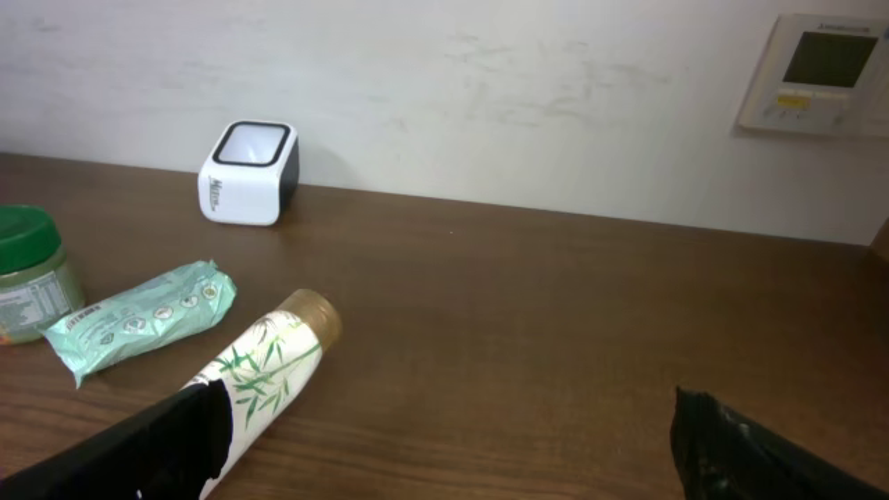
Should the operator aim the camera further left or right to push the green-lidded jar out of the frame sooner? -> right
Which way would a fan aimed from the green-lidded jar at the green packet located at (177, 304) push the air, left or right as seen by the camera? -> right
Were the green packet located at (177, 304) exchanged with an item placed at the very middle of the picture, in which direction, right or left, would the item be carried? -> left
